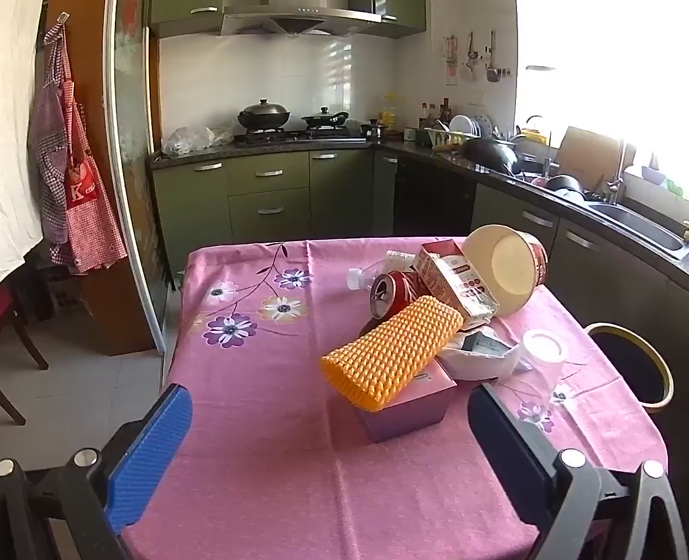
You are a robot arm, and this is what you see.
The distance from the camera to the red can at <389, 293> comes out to 37.2 centimetres.
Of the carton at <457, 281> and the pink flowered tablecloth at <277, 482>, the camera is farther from the carton.
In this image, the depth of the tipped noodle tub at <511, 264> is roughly 42.3 centimetres.
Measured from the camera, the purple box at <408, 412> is 26.9 centimetres away.
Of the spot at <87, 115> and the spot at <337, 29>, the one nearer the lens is the spot at <87, 115>.
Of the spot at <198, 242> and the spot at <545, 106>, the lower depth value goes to the spot at <545, 106>.
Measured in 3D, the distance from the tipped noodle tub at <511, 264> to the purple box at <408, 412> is 27.0 centimetres.
